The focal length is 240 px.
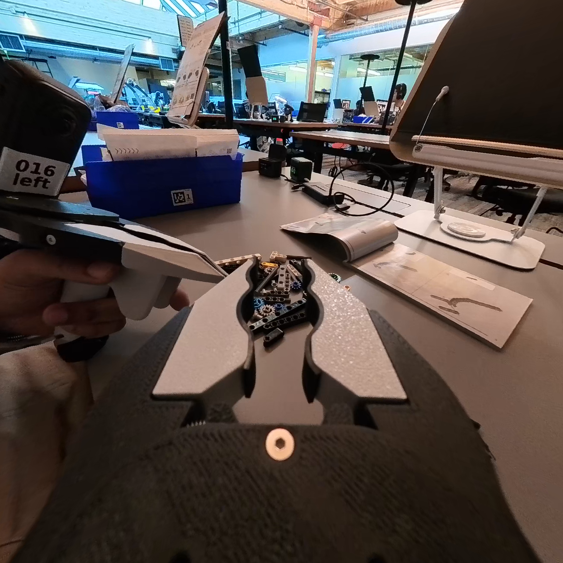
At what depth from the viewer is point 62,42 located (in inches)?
171.14

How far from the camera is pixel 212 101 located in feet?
14.77

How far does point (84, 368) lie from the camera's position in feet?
0.72

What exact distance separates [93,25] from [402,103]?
18.936ft

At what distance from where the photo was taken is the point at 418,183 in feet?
12.70

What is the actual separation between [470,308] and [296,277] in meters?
0.21

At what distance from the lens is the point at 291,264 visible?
33.6 centimetres

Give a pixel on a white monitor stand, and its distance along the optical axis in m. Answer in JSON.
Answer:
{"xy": [472, 240], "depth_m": 0.430}

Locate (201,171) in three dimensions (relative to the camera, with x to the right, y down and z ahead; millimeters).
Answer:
(-158, -218, 468)

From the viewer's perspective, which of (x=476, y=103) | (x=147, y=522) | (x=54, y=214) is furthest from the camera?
(x=476, y=103)

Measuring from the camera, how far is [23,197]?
0.17m

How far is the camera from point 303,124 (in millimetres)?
2376

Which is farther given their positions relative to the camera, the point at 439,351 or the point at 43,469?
the point at 439,351

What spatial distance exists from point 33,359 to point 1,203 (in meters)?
0.18

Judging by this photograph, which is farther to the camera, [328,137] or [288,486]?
[328,137]

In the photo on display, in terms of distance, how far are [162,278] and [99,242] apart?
40mm

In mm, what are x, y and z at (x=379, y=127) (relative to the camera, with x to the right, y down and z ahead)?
(1369, -2155, 3297)

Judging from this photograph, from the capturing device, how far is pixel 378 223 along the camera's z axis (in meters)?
0.39
